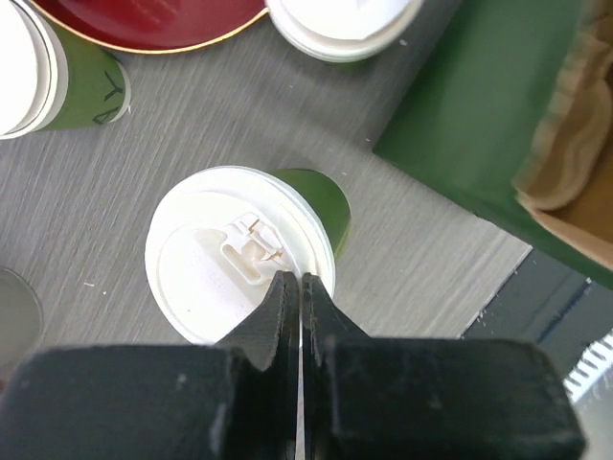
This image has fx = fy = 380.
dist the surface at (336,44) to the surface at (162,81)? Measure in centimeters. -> About 19.1 cm apart.
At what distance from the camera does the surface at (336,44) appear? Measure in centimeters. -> That's 19.8 cm.
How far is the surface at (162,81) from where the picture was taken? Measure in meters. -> Estimated at 0.324 m.
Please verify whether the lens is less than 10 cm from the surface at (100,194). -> nope
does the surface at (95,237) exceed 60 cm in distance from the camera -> nope
